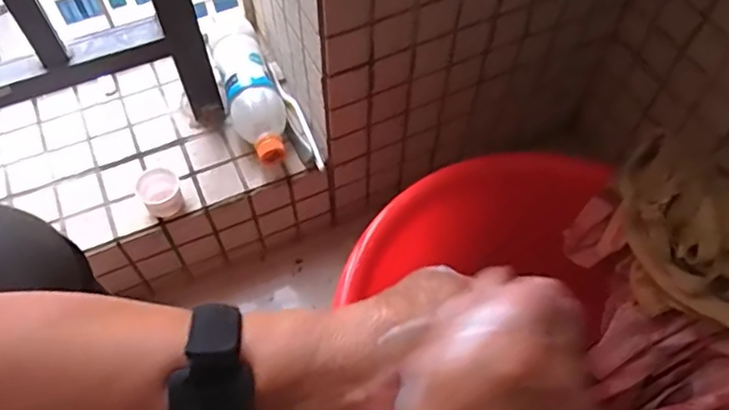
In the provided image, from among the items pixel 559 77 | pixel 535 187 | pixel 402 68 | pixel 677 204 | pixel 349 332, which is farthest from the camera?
pixel 559 77

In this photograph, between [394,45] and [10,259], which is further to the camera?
[394,45]

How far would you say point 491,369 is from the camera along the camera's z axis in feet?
0.802

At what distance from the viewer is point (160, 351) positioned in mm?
250

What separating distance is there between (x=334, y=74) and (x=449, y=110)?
194 millimetres

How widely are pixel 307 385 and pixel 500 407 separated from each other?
0.282ft

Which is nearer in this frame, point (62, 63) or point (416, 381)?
point (416, 381)

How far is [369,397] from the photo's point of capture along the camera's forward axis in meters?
0.273

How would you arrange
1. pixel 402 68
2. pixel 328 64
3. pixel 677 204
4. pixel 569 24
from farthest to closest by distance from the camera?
1. pixel 569 24
2. pixel 402 68
3. pixel 328 64
4. pixel 677 204

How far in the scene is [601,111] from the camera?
0.815 m

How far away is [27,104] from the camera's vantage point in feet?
2.415

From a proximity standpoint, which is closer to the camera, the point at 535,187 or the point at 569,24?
the point at 535,187

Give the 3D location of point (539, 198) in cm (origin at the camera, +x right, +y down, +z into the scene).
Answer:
(15.2, -0.5, 51.6)

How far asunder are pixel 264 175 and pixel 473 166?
282mm

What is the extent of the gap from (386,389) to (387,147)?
0.486 meters

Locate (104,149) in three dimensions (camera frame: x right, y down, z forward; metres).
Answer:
(-0.309, -0.066, 0.705)

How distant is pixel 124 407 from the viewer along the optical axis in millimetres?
244

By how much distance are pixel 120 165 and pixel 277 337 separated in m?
0.503

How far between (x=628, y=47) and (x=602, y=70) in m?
0.049

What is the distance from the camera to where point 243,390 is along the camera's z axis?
257mm

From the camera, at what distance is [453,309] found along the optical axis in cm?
27.7

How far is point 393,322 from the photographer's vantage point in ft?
0.902

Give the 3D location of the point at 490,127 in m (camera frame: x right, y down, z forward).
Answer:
(0.170, -0.105, 0.797)
